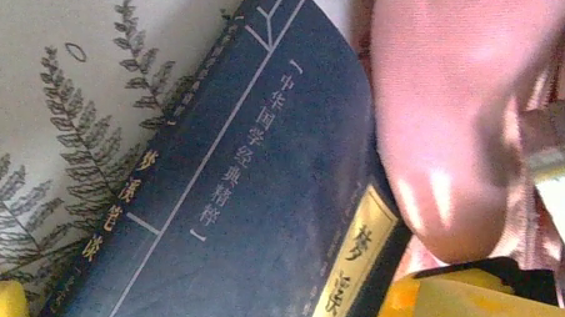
**Of the yellow title label at 373,225 or the thick book at 239,263, which would a left-moving sweep hit last?**
the thick book

**Which side of the yellow title label at 373,225, right or left, should a spoon go if it must sit between the yellow title label at 373,225 and the thick book at 239,263 in the picture?**
left

